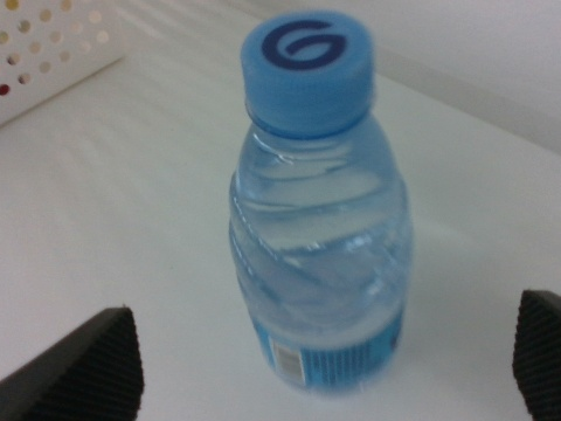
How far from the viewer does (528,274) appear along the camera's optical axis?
0.261 meters

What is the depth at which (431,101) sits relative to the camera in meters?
0.362

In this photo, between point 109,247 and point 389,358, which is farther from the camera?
point 109,247

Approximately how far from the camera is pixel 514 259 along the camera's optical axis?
26.7 cm

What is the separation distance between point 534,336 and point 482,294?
157 millimetres

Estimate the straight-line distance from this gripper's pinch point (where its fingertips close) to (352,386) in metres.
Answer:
0.121

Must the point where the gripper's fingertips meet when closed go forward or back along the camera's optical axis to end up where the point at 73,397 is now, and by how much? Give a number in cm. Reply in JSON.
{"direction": "back", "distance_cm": 2.6}

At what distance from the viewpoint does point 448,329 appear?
0.246 metres

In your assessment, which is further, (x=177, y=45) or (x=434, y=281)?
(x=177, y=45)

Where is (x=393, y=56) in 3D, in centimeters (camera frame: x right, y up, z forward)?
(8.8, 12.0, 41.2)

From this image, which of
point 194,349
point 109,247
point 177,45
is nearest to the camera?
point 194,349

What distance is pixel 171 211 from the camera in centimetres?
30.8

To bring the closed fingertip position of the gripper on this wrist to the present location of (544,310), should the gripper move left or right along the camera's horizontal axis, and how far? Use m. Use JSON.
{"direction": "right", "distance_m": 0.040}

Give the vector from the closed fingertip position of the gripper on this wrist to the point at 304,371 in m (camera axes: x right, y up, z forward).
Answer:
(-0.002, -0.037, 0.109)

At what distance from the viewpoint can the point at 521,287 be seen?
257 millimetres

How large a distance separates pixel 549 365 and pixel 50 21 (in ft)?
1.263

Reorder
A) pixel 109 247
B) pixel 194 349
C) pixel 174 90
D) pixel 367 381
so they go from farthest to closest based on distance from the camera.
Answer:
1. pixel 174 90
2. pixel 109 247
3. pixel 194 349
4. pixel 367 381

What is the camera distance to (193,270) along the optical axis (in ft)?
0.916

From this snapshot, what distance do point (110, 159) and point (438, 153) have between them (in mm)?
207

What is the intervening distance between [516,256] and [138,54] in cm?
31.3

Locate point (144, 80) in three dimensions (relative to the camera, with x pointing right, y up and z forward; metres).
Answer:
(-0.100, 0.096, 0.396)

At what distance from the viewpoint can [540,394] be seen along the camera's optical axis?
0.106 m

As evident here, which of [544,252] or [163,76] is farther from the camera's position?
[163,76]

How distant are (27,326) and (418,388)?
0.191 m

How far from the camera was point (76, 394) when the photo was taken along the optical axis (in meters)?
0.094

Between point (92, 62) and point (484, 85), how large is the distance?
289mm

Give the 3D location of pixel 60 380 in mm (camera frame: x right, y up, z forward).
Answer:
(-36, -28, 89)
